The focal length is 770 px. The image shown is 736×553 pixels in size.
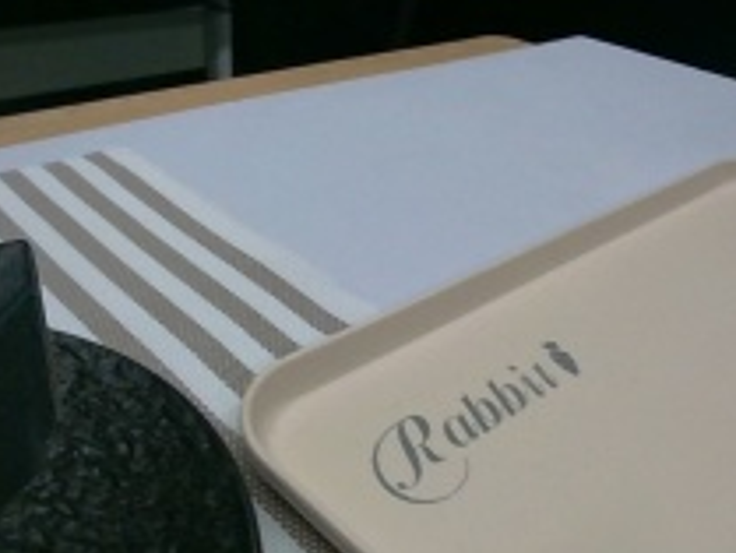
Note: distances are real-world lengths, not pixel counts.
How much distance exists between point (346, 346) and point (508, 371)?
0.06 meters

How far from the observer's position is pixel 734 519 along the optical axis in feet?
0.72

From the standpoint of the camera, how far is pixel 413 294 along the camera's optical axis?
317 millimetres

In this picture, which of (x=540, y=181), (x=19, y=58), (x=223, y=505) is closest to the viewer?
(x=223, y=505)

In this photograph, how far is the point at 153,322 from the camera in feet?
0.93

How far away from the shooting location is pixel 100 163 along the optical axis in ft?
1.33

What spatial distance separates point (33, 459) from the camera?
0.08 metres

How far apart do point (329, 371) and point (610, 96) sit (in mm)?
434

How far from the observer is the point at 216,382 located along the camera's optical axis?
0.844ft

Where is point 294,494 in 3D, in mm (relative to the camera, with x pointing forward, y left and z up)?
(204, 20, -59)

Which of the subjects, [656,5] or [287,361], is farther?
[656,5]

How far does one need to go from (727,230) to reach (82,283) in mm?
311

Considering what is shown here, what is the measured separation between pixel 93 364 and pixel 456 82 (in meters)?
0.43

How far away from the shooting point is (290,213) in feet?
1.23

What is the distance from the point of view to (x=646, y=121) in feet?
1.82

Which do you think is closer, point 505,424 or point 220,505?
point 220,505

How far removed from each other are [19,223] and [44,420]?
28.9 centimetres

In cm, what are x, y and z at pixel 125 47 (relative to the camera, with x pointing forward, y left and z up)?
(182.0, 57.3, 53.8)

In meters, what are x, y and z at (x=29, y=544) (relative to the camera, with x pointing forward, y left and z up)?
(0.183, 0.082, -0.065)

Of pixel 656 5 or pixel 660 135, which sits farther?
pixel 656 5

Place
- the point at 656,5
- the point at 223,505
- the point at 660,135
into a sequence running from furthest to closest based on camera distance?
1. the point at 656,5
2. the point at 660,135
3. the point at 223,505

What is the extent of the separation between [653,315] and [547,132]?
0.755 ft

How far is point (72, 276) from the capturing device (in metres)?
0.31
